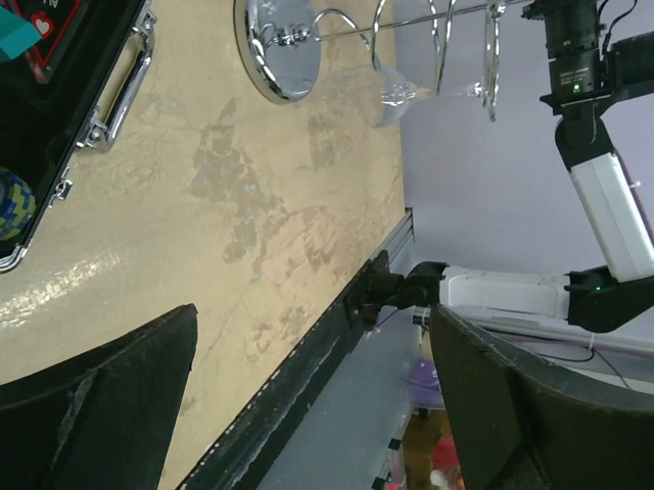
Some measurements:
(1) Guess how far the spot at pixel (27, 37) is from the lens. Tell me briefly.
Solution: 213 mm.
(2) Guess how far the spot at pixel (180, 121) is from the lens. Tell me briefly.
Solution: 359 mm.
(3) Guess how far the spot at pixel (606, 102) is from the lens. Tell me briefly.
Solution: 488 mm.
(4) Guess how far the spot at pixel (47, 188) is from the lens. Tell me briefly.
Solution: 233 mm.
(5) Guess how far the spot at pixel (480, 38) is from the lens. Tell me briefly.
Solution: 762 mm.
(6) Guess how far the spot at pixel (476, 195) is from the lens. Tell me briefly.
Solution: 900 mm.
